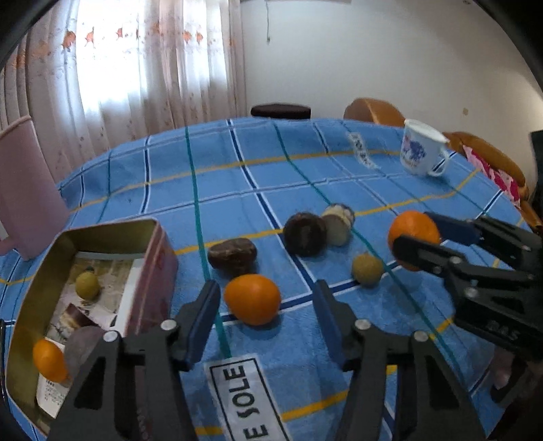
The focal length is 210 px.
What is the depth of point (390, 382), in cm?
9.4
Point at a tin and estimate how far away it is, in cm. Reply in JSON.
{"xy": [159, 244], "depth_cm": 14.5}
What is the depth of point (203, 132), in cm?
31.8
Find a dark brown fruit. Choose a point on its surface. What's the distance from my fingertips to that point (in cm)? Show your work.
Where the fingertips would meet: at (265, 286), depth ~ 13.1 cm
Dark brown fruit: at (232, 254), depth ~ 15.4 cm
Forward = object depth - fingertip depth = 15.4 - 13.1 = 2.3 cm
Right of the fingertips ~ -2.4 cm
Down from the fingertips ~ -1.8 cm
Distance = sqrt(forward**2 + right**2 + down**2) = sqrt(2.3**2 + (-2.4)**2 + (-1.8)**2) = 3.8 cm
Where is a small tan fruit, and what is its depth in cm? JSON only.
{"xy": [367, 269], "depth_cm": 15.0}
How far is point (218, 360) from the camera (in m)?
0.116
